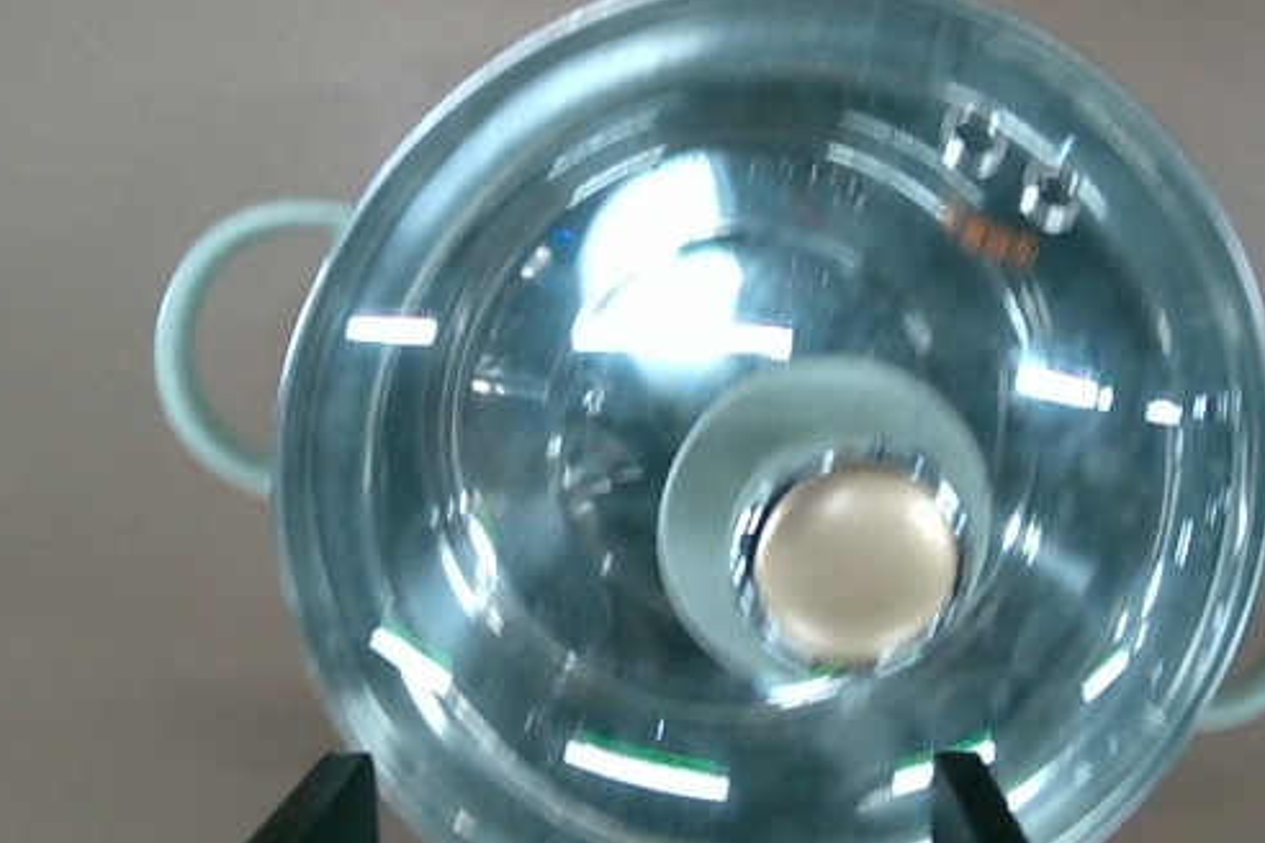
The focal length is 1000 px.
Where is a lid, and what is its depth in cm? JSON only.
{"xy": [780, 391], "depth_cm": 21.2}
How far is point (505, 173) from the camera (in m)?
0.236
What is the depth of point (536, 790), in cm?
26.6
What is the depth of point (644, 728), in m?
0.285
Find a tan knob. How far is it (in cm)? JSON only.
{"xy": [854, 571], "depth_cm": 18.6}
